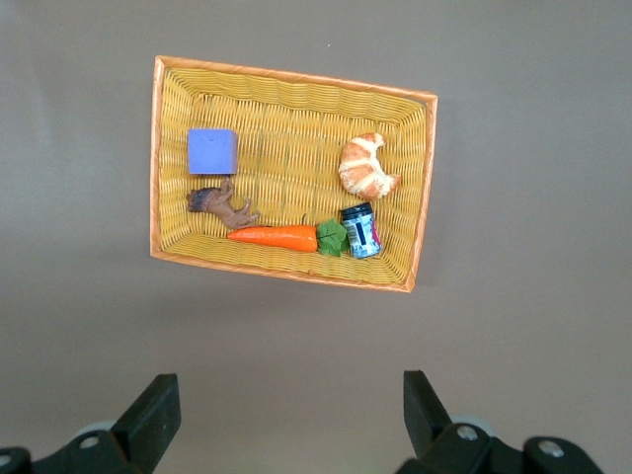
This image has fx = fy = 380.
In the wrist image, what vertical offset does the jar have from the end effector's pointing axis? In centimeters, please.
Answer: up by 4.1 cm
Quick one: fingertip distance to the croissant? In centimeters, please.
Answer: 42.6 cm
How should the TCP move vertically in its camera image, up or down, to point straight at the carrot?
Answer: up
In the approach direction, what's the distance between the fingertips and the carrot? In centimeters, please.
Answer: 42.3 cm
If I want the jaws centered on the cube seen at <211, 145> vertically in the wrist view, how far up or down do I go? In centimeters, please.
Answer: up by 14.6 cm
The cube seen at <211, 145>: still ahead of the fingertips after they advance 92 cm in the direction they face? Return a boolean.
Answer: false
